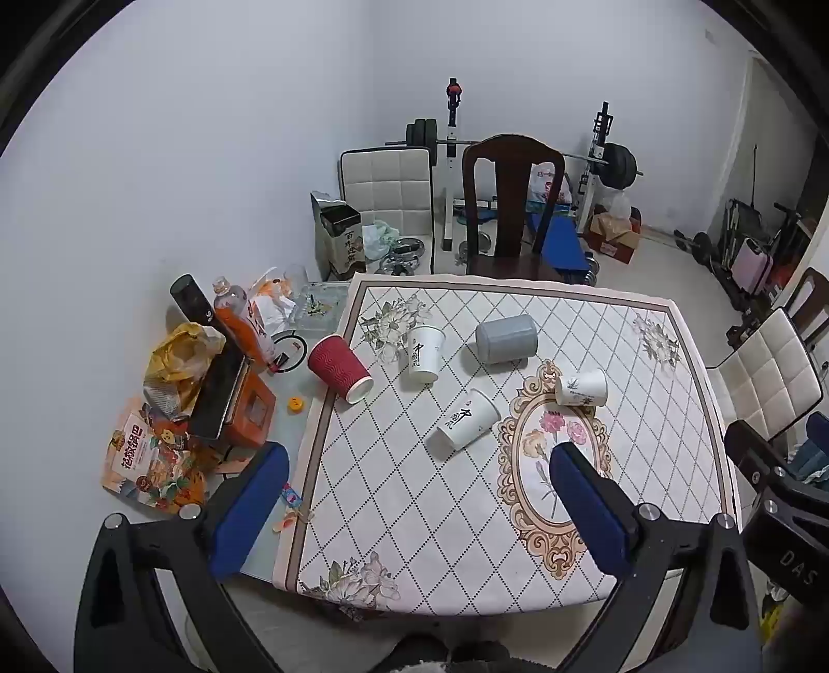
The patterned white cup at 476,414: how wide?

The patterned white cup at 476,414: about 6.5 centimetres.

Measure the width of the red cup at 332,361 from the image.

Just about 7.4 centimetres.

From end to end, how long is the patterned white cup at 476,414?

Approximately 9.4 centimetres.

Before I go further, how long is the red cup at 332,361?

12.9 centimetres, roughly.

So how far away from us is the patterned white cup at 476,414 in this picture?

Its depth is about 49.4 centimetres.

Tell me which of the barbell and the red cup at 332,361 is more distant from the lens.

I'd go with the barbell.

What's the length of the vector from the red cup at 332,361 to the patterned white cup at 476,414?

Around 26.6 centimetres.

